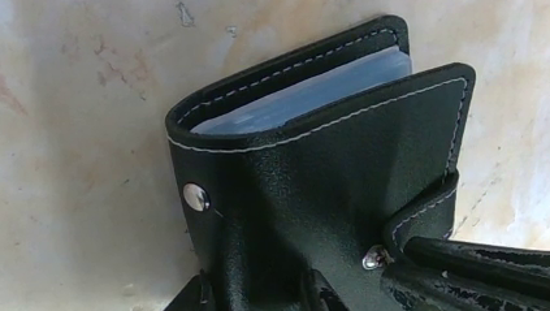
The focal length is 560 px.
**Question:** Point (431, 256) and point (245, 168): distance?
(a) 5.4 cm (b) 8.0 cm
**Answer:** (a) 5.4 cm

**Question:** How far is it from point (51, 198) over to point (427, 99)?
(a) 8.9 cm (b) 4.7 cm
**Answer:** (a) 8.9 cm

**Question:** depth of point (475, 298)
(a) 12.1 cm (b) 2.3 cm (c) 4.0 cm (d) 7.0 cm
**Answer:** (a) 12.1 cm

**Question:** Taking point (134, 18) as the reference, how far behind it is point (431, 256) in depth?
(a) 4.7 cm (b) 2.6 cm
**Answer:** (b) 2.6 cm

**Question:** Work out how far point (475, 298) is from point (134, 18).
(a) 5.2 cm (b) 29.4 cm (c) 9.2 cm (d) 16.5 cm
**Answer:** (c) 9.2 cm

